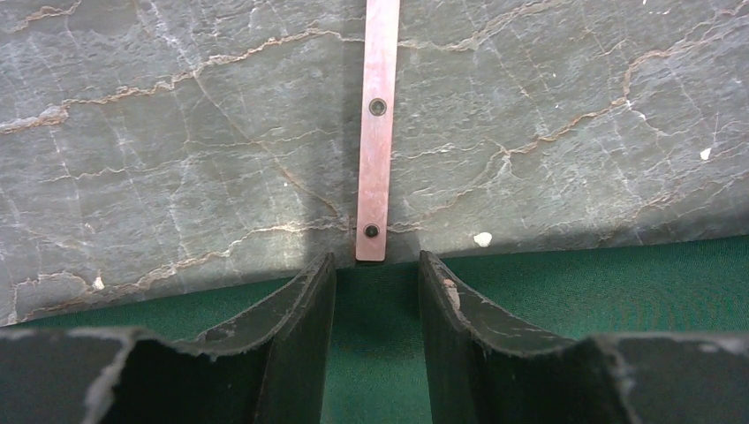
To be level with the flat pink strip, the gripper must still advance 35 mm.
